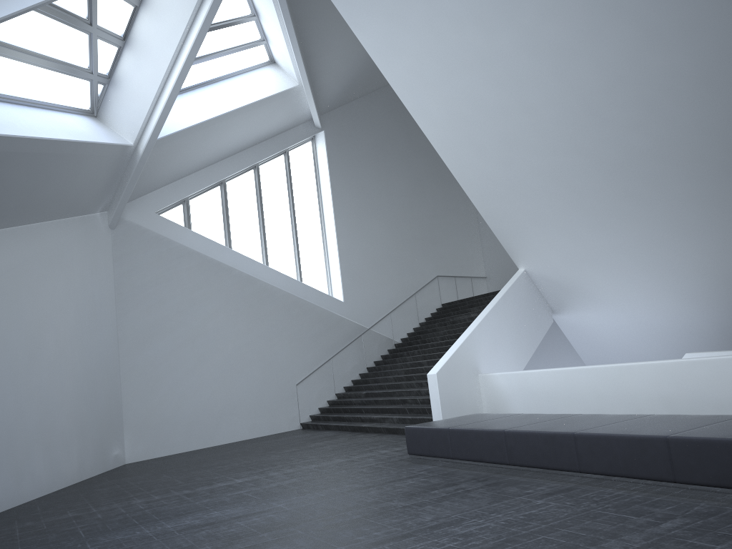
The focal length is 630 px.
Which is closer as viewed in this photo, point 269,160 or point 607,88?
point 607,88

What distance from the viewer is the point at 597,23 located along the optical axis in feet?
30.4

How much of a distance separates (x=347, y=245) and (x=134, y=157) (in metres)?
8.47

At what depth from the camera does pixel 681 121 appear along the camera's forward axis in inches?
391

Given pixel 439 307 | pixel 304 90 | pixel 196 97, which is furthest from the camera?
pixel 439 307

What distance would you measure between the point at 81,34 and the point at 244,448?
938 cm

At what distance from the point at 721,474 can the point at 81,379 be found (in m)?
11.7

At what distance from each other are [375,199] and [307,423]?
339 inches

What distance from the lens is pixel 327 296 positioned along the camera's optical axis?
66.0 ft

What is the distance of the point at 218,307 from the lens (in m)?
17.2

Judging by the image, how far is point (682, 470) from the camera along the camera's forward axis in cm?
596

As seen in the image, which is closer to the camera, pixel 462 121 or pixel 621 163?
pixel 621 163

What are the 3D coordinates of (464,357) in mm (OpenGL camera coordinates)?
(2148, -1804, -13852)

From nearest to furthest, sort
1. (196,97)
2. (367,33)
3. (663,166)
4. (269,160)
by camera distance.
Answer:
(663,166) < (367,33) < (196,97) < (269,160)

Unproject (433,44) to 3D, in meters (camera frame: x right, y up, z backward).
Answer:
(1.26, 4.29, -11.82)

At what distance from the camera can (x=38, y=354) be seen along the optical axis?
11.5 m

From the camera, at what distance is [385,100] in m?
24.2

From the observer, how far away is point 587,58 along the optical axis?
9.96 meters

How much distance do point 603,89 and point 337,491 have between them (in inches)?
295

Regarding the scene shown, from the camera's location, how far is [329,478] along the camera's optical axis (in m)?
9.37

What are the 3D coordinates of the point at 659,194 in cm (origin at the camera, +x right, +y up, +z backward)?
(542, 147, -1170)

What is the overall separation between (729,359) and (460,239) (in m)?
17.0
